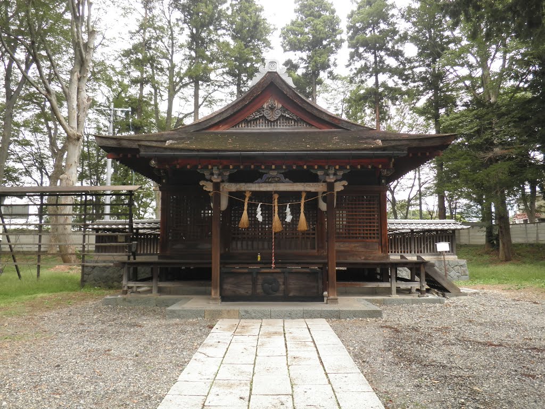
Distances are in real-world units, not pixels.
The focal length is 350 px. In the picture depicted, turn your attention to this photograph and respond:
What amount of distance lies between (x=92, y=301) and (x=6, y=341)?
359 cm

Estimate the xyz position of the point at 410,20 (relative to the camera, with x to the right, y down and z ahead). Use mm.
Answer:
(9333, -12426, 23766)

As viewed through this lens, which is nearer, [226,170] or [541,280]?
[226,170]

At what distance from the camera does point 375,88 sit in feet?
80.9

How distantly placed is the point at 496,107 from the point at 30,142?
3129cm

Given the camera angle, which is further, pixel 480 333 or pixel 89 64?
pixel 89 64

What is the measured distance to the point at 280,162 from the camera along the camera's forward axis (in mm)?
7246

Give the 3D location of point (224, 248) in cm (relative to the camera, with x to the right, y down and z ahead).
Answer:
(-124, 116, 914)

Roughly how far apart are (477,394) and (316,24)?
2777 centimetres

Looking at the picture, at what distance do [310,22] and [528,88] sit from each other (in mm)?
16676

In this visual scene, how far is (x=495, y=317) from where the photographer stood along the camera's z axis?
7.23 m

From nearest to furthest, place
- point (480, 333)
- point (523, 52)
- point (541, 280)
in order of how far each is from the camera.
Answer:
1. point (480, 333)
2. point (541, 280)
3. point (523, 52)

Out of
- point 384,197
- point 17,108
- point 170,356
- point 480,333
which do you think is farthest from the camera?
point 17,108

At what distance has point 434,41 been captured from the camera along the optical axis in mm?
22641

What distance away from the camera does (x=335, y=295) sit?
764 centimetres

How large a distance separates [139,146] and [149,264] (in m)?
2.97

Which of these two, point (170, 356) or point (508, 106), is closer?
point (170, 356)

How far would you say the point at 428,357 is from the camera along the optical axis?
4.71m

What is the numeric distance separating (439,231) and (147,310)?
1057cm

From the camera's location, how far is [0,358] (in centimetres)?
472

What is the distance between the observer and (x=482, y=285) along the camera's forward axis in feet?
40.8

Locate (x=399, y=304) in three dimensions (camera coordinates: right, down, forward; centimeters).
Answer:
(307, 240, 846)

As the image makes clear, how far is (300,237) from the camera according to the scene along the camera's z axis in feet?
29.9
